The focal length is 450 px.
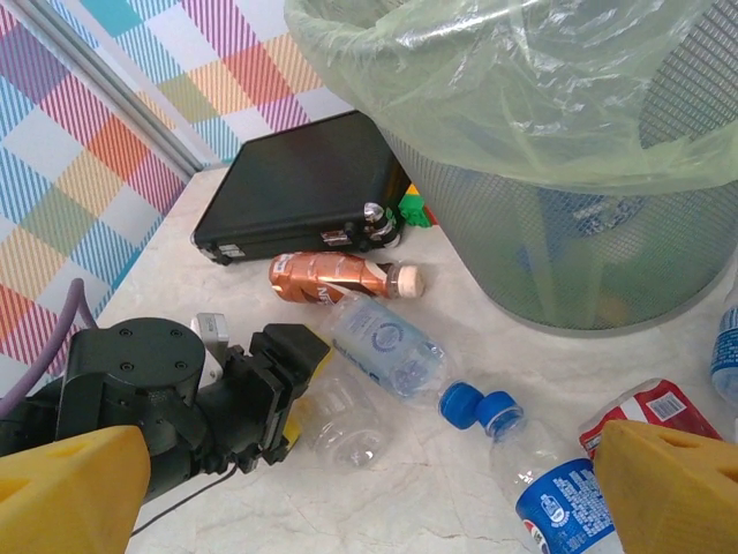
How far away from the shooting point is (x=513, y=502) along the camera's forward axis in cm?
27.8

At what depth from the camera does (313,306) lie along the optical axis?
0.52 meters

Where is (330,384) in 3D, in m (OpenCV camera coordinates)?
(-0.033, 0.105, 0.447)

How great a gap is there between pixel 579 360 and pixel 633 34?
270 mm

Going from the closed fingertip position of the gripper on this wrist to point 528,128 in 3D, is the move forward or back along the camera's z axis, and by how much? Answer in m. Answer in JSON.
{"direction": "forward", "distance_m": 0.080}

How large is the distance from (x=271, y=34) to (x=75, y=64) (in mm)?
385

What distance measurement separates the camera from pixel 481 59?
0.16m

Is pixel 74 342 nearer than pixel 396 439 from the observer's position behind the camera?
Yes

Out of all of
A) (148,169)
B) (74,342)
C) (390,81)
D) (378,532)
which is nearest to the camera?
(390,81)

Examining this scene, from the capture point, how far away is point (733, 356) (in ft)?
0.85

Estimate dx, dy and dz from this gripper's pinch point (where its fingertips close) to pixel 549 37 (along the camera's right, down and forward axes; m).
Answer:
(0.058, -0.113, 0.052)

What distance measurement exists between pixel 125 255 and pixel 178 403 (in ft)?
2.29

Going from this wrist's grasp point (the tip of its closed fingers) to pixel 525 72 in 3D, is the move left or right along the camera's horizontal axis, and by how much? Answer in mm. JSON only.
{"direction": "right", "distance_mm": 55}

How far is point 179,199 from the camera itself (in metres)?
0.86

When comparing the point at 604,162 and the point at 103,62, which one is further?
the point at 103,62

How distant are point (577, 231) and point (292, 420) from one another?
0.949ft

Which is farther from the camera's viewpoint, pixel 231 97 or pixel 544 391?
pixel 231 97

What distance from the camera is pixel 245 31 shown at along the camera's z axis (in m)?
0.63

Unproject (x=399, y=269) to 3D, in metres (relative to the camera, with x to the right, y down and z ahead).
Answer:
(0.035, -0.009, 0.448)

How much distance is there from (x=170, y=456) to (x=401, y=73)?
0.26 meters

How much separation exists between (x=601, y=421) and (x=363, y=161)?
37.1cm

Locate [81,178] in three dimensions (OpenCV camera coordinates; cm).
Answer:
(-48.7, -17.3, 77.5)

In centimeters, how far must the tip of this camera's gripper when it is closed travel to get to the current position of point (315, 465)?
34.1

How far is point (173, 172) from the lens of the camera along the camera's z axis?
0.93 m

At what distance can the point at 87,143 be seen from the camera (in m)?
0.78

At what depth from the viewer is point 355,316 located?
0.41 meters

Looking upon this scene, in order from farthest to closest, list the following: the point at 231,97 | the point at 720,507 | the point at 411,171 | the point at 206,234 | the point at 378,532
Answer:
the point at 231,97 > the point at 206,234 > the point at 378,532 > the point at 411,171 > the point at 720,507
